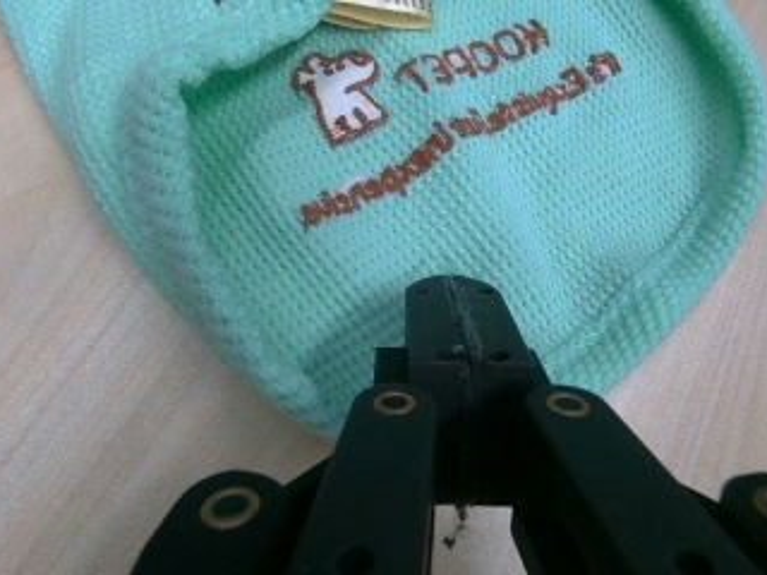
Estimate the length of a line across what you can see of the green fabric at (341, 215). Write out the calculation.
True span ≈ 15.1 cm
Endpoints: (109, 215), (751, 215)
Span in the image = 751 - 109 = 642 px
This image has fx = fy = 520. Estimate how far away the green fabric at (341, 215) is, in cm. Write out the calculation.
Distance = focal length × true span / span in the image = 520 × 15.1 / 642 = 12.2 cm
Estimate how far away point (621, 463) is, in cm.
5.5
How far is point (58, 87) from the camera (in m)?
0.11
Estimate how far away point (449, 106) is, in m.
0.12
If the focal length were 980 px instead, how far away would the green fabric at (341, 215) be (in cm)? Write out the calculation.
Distance = focal length × true span / span in the image = 980 × 15.1 / 642 = 23.0 cm
